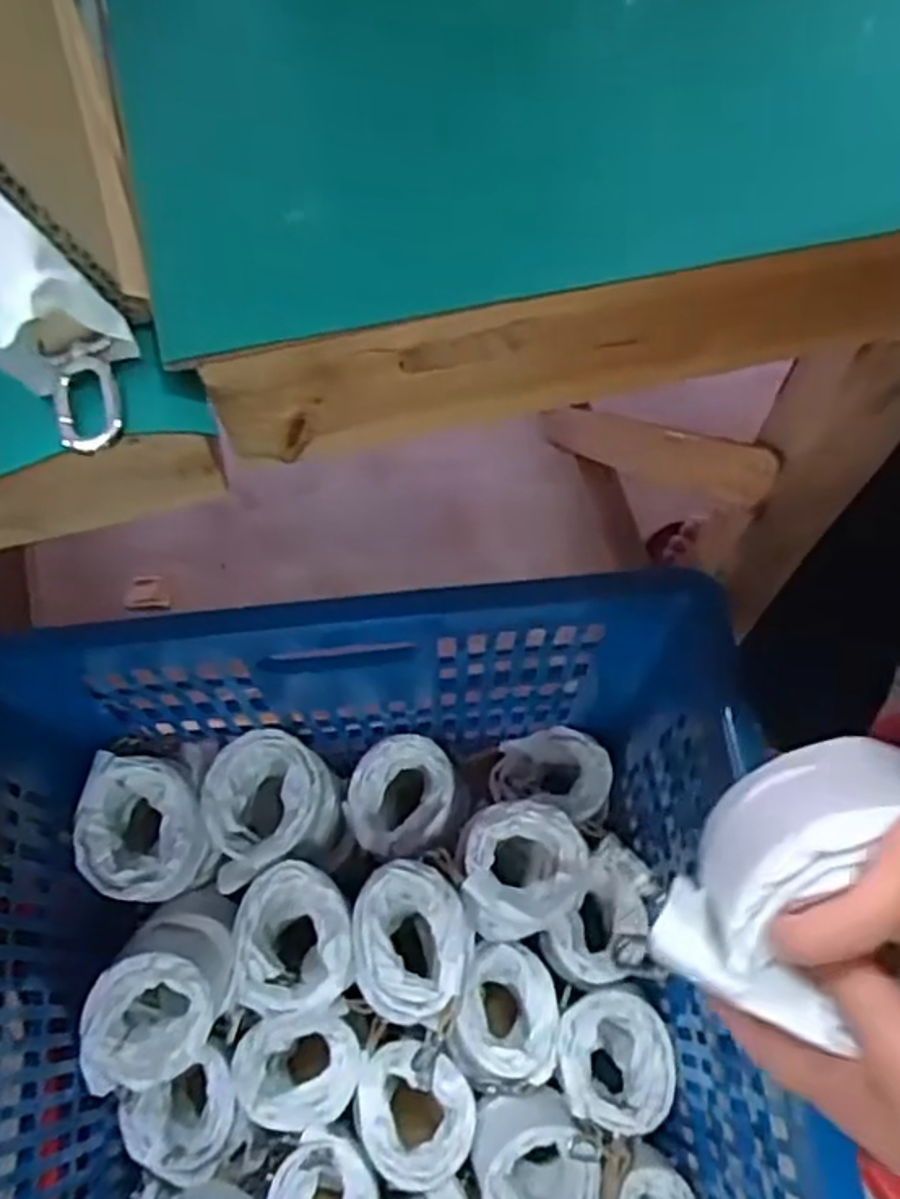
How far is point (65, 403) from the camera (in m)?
0.242
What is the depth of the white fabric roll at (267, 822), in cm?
74.0
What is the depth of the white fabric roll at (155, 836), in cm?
70.6
